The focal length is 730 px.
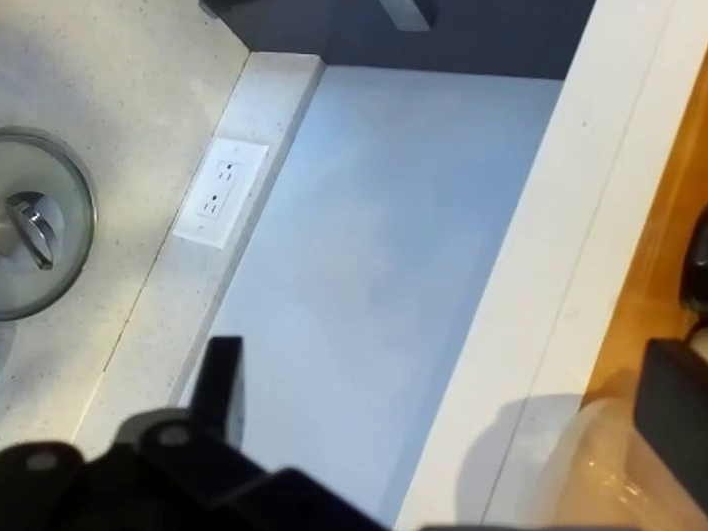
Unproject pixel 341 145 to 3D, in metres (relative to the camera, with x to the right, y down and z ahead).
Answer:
(-0.014, -0.127, 0.782)

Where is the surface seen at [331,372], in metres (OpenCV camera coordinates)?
(-0.022, 0.101, 0.686)

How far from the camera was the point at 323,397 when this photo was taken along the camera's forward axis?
0.681 m

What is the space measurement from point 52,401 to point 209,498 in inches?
28.23

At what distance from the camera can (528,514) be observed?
262mm

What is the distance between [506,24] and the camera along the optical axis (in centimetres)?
63.0

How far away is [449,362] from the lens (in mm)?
643

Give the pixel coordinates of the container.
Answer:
[603,488]

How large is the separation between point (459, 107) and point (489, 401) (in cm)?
50.3

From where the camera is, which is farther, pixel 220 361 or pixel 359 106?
pixel 359 106

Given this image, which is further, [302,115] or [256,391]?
[302,115]

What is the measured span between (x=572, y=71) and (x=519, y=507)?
0.596ft

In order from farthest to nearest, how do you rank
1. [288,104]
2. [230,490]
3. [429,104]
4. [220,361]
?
[288,104] > [429,104] > [220,361] > [230,490]

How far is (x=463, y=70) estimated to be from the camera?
0.737 meters

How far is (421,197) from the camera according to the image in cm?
71.7

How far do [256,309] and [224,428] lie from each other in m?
0.628

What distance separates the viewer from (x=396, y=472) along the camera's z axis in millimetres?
626

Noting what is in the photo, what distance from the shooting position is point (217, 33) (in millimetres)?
821
